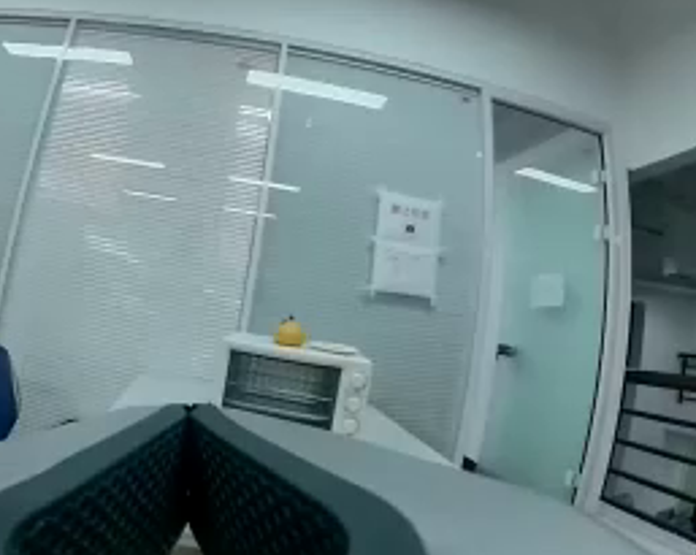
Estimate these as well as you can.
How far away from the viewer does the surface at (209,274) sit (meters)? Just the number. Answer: 1.628
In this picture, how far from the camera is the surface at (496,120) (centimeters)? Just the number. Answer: 216.9
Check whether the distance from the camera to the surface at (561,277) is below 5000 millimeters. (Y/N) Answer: Y
